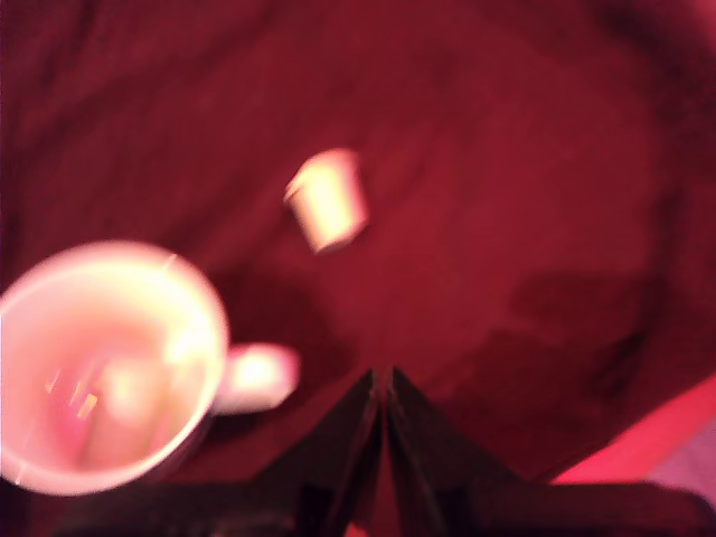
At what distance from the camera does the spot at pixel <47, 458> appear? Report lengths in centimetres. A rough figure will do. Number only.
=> 18
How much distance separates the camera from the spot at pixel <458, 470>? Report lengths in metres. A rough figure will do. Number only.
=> 0.08
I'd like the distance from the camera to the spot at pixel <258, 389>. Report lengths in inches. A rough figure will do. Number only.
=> 8
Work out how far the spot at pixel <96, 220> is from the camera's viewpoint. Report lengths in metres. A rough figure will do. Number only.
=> 0.27
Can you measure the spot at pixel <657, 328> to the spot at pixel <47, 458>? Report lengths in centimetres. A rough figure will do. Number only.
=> 32
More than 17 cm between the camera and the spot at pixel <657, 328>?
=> Yep.
